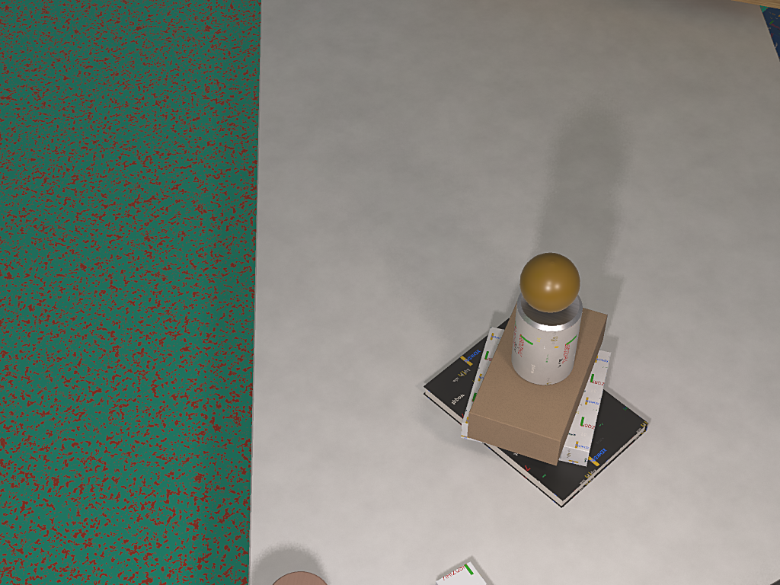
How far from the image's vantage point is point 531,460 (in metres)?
1.594

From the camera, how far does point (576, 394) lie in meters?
1.552

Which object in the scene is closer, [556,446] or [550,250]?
[556,446]

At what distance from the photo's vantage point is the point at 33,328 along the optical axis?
8.562 feet

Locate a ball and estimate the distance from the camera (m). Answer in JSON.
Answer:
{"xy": [550, 282], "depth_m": 1.441}

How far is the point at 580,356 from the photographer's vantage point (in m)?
1.587

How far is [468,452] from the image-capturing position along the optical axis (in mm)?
1622

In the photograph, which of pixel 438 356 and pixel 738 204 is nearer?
pixel 438 356

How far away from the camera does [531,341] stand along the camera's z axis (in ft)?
4.930

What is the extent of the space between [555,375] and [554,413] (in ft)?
0.146

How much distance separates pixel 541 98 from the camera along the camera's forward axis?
2034 millimetres

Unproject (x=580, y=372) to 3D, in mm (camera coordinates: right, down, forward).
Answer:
(225, 94, 1573)

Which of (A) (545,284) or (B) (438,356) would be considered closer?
(A) (545,284)

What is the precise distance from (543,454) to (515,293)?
30.5cm

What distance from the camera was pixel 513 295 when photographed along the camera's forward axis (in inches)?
70.12

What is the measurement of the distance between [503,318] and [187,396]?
0.929m

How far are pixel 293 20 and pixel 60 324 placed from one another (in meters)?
0.840

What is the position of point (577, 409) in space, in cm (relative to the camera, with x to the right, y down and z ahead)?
(22.4, 14.0, 159.5)
